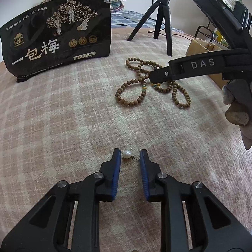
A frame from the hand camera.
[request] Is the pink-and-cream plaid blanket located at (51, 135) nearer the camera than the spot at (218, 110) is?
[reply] Yes
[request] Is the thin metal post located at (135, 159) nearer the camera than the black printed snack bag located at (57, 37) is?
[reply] Yes
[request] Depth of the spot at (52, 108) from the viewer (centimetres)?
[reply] From where the picture was taken, the spot at (52, 108) is about 14.6 cm away.
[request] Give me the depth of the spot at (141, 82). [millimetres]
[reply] From where the picture was taken, the spot at (141, 82) is about 185 mm away.
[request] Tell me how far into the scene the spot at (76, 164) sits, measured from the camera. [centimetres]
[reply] Seen from the camera, the spot at (76, 164) lies at a depth of 11.6 cm.
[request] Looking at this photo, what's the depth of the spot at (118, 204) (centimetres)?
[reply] The spot at (118, 204) lies at roughly 10.1 cm from the camera.
